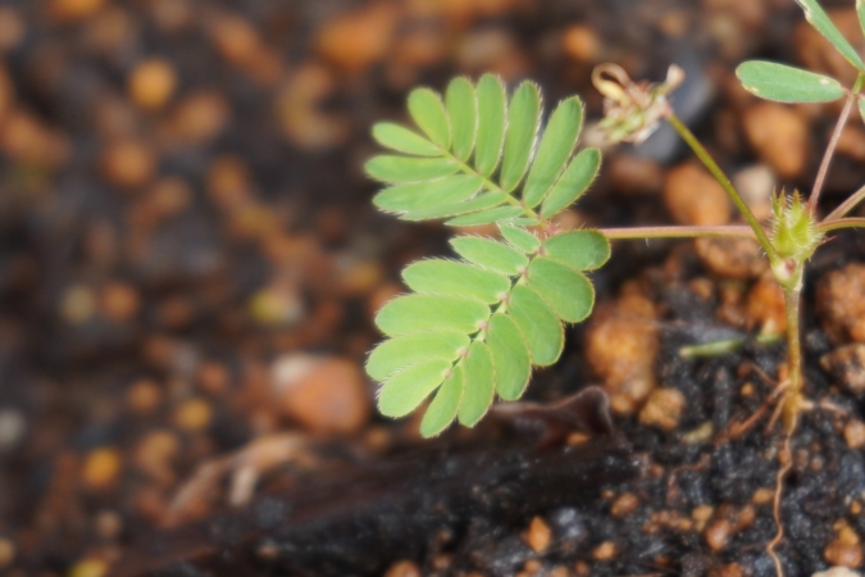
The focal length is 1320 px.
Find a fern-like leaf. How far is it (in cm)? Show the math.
Pixel: (490, 277)
Endpoints: (444, 428), (502, 85)
Size in pixels = √((502 - 444)² + (428 - 85)²) = 348 px
Physical size ≈ 2.2 cm
Depth = focal length × physical size / size in pixels = 1320 × 2.2 / 348 = 8.3 cm
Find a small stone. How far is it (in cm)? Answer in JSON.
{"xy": [624, 350], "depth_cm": 9.5}
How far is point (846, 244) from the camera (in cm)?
9.3
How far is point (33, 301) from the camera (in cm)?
12.5
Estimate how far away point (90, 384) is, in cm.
12.4
